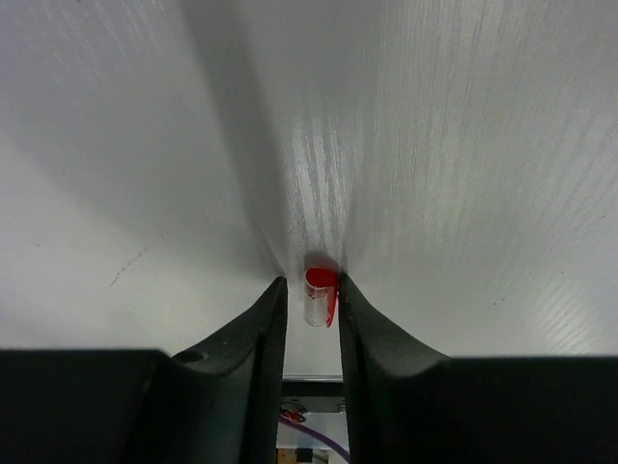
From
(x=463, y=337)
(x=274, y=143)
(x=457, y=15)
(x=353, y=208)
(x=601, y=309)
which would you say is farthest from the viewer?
(x=463, y=337)

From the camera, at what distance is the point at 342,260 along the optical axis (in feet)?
0.46

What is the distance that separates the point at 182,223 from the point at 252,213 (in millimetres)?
25

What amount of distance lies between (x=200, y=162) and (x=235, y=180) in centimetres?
1.1

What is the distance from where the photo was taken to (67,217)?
126 millimetres

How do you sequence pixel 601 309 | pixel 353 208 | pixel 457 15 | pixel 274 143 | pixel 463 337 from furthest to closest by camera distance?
pixel 463 337 → pixel 601 309 → pixel 353 208 → pixel 274 143 → pixel 457 15

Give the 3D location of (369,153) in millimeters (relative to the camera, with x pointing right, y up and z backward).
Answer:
(14, 20, -96)

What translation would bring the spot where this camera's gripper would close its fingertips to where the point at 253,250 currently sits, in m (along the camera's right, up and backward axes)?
(-0.021, 0.012, 0.010)

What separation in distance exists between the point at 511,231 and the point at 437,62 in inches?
2.74

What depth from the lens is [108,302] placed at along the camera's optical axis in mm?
185

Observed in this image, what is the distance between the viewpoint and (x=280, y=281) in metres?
0.14

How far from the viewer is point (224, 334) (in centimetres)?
9.0

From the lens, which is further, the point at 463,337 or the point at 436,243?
the point at 463,337

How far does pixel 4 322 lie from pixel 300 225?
0.679 ft

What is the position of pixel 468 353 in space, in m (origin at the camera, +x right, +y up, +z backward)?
(0.094, -0.073, -0.228)

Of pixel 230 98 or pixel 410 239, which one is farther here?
pixel 410 239

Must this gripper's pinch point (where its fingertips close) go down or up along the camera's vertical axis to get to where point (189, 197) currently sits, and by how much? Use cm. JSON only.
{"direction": "up", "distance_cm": 2.9}

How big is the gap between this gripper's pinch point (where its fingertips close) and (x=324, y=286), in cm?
0.7

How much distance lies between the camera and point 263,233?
0.422ft

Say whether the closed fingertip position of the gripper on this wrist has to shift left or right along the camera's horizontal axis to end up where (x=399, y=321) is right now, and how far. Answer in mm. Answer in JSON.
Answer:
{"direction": "right", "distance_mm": 44}

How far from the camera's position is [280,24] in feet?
0.23

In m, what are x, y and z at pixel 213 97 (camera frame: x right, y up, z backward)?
(-0.022, 0.030, -0.084)

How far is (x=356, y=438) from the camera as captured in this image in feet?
0.29

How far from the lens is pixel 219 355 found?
75 millimetres

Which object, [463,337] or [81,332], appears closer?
[463,337]

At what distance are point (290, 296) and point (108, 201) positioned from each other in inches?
3.30

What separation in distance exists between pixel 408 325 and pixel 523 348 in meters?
0.08
